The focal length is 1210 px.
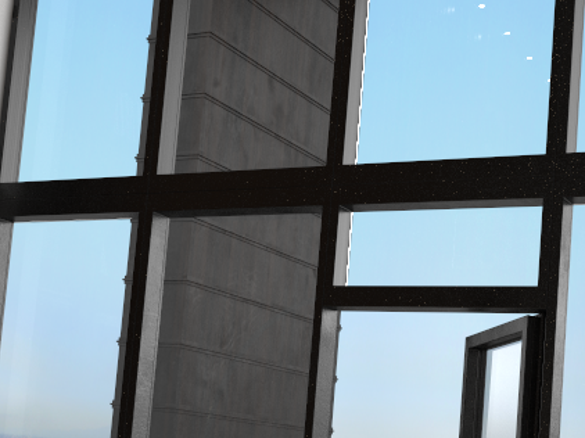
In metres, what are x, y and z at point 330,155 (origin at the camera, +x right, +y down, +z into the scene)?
(0.14, -0.24, 4.68)

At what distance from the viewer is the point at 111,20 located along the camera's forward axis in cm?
549

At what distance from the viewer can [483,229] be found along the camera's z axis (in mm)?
4430

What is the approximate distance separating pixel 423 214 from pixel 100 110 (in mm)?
1649

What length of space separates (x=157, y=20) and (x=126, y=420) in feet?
5.75

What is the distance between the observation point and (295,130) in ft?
16.1

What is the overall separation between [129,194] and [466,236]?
1.47 metres

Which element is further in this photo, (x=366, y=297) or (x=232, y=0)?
(x=232, y=0)

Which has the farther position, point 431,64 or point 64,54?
point 64,54

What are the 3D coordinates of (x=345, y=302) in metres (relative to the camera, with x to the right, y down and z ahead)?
(0.20, 0.31, 4.51)

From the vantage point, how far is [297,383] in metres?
4.65

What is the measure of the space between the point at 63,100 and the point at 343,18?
1.45 meters

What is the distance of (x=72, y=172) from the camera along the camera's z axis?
5409 mm

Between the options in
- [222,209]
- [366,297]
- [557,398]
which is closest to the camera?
[557,398]

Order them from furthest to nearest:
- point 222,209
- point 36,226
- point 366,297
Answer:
point 36,226 → point 222,209 → point 366,297

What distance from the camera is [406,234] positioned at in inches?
180

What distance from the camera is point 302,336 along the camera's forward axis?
15.4 ft

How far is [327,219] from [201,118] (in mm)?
841

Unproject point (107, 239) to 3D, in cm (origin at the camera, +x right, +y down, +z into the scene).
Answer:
(-80, 9, 524)

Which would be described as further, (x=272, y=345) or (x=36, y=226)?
(x=36, y=226)

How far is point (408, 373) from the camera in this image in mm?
22880

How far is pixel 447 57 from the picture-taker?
4656mm

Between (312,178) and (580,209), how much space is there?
1024 mm
